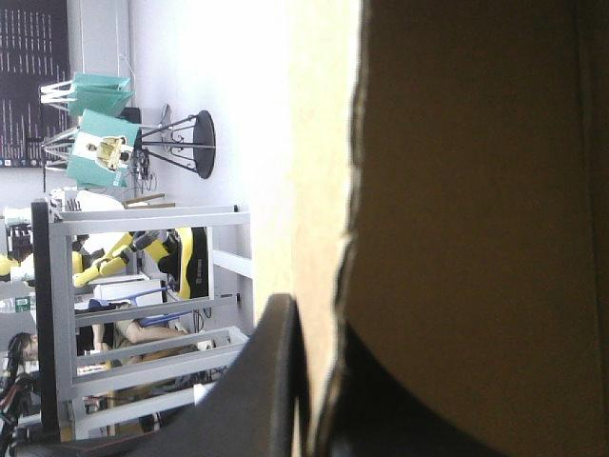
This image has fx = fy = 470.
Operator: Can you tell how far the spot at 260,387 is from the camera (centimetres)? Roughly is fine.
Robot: 8 centimetres
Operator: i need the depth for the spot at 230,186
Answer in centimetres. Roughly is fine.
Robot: 278 centimetres
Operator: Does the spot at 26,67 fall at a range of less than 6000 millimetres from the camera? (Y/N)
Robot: Y
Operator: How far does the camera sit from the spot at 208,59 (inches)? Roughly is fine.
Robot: 117 inches
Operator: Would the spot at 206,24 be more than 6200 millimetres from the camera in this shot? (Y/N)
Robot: N
